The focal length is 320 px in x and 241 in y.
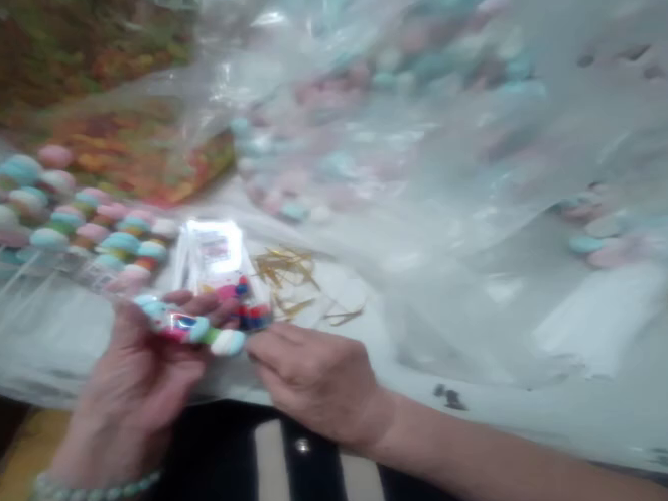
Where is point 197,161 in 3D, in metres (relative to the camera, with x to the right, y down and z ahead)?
(-0.155, -0.131, 0.357)

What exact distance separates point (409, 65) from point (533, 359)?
403mm

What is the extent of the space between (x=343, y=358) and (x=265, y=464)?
123mm

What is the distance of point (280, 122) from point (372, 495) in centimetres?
43.0

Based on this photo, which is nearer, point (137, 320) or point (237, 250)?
point (137, 320)

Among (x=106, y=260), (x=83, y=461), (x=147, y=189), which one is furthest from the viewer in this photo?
(x=147, y=189)

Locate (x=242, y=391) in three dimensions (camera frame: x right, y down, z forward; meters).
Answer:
(-0.087, 0.177, 0.278)

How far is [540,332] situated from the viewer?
0.337 meters

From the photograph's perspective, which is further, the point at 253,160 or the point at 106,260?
the point at 253,160

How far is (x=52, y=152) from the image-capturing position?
0.315 meters

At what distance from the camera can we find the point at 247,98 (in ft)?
1.159

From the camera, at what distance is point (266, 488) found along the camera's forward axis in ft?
0.634

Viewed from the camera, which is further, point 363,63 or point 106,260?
point 363,63

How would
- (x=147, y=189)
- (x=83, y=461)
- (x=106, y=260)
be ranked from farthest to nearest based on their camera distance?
(x=147, y=189)
(x=106, y=260)
(x=83, y=461)

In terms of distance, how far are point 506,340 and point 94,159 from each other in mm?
508

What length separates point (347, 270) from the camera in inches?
13.59

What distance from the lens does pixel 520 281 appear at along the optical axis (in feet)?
1.180

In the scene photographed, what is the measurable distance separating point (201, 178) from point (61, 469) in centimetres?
35.4

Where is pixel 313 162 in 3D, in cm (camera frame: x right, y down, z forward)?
(-2.5, -12.4, 35.9)

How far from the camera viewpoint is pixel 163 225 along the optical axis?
33.5 centimetres

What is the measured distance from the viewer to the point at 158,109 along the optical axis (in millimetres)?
399

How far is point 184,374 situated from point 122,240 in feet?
0.616

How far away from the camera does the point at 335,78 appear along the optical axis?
349mm
